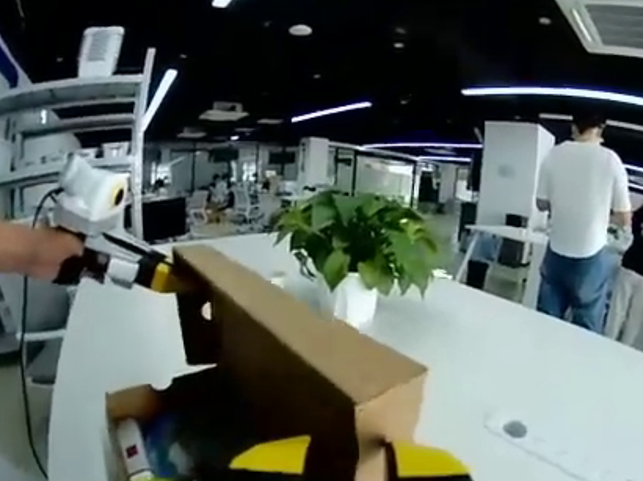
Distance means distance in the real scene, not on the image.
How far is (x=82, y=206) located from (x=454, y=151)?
21.212 feet

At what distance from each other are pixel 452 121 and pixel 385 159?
1558 mm

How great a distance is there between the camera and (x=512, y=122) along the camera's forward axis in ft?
15.22

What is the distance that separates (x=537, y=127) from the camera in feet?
14.15

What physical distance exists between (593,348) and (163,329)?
104.6cm

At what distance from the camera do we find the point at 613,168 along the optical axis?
1.01 metres

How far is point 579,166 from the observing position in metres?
1.14

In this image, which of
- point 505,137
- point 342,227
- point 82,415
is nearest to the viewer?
point 82,415

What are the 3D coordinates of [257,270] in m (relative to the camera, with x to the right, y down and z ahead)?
(-0.225, 0.102, 1.153)

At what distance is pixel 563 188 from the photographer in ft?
4.01

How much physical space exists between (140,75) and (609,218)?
2.72m

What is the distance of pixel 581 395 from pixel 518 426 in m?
0.19

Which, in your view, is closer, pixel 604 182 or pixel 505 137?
pixel 604 182

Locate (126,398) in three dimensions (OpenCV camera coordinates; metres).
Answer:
(-0.236, 0.175, 0.308)

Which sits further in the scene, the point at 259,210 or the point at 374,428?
the point at 259,210

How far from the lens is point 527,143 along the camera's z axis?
4485mm

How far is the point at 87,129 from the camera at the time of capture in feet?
9.41

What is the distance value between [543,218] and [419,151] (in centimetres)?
272.5

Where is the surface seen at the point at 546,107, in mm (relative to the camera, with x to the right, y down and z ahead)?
(3353, -2211, 3941)

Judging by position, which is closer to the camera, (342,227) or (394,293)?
(342,227)

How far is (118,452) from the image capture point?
248 mm

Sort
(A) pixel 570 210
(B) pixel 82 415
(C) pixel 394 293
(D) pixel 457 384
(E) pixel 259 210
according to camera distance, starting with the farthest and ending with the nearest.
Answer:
(E) pixel 259 210
(A) pixel 570 210
(C) pixel 394 293
(D) pixel 457 384
(B) pixel 82 415

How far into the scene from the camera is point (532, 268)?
2.67 metres
